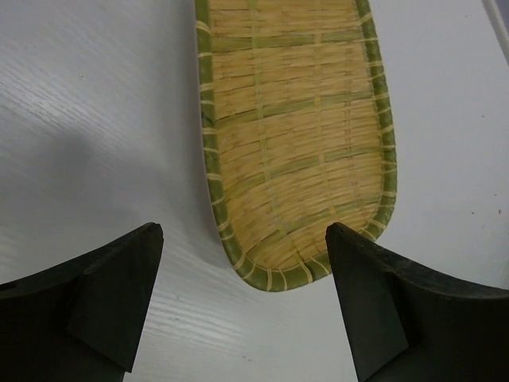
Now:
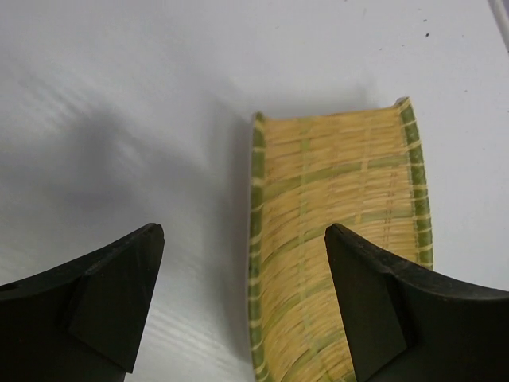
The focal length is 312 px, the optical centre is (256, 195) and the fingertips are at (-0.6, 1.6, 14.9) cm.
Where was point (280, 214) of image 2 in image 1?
[233, 76]
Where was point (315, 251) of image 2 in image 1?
[276, 130]
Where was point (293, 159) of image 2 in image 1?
[240, 16]
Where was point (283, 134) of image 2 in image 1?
out of view
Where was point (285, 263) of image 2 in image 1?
[245, 135]
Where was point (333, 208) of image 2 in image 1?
[291, 85]
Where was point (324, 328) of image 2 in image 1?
[293, 212]
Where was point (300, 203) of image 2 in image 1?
[254, 70]
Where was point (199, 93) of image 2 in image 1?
out of view
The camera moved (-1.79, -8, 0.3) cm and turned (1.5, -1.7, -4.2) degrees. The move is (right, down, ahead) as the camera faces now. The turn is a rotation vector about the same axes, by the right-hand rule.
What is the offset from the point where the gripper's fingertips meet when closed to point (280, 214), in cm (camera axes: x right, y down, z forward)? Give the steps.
Match in image 1: (233, 76)
Lens distortion: small
Without the rotation = (233, 76) rotated by (-1.5, 1.7, 4.2) degrees = (251, 84)
Shift in y = 84 - 214 = -130 px
Pixels from centre = 84 - 195 = -111 px
Depth = (focal length × move down - pixels from centre × move ahead) / shift = (312 × (-8) - (-111) × 0.3) / (-130) = (-2496 - (-33.3)) / (-130) = -2462.7 / (-130) = 18.9 cm
Right of the camera = (x - centre x) × depth / focal length = (280 - 256) × 18.9 / 312 = 1.5 cm
Down from the camera = (y - centre y) × depth / focal length = (214 - 195) × 18.9 / 312 = 1.2 cm
Offset = (right, down, depth) - fingertips = (1.5, 1.2, 18.9) - (-0.6, 1.6, 14.9) = (2.1, -0.4, 4.0) cm
Between the fingers? no
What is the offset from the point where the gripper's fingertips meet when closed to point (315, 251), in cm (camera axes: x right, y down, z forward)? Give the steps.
Match in image 1: (276, 130)
Lens distortion: small
Without the rotation = (276, 130) rotated by (-1.5, 1.7, 4.2) degrees = (290, 140)
Shift in y = 140 - 251 = -111 px
Pixels from centre = 140 - 195 = -55 px
Depth = (focal length × move down - pixels from centre × move ahead) / shift = (312 × (-8) - (-55) × 0.3) / (-111) = (-2496 - (-16.5)) / (-111) = -2479.5 / (-111) = 22.3 cm
Right of the camera = (x - centre x) × depth / focal length = (315 - 256) × 22.3 / 312 = 4.2 cm
Down from the camera = (y - centre y) × depth / focal length = (251 - 195) × 22.3 / 312 = 4.0 cm
Offset = (right, down, depth) - fingertips = (4.2, 4.0, 22.3) - (-0.6, 1.6, 14.9) = (4.8, 2.4, 7.4) cm
Between the fingers? no
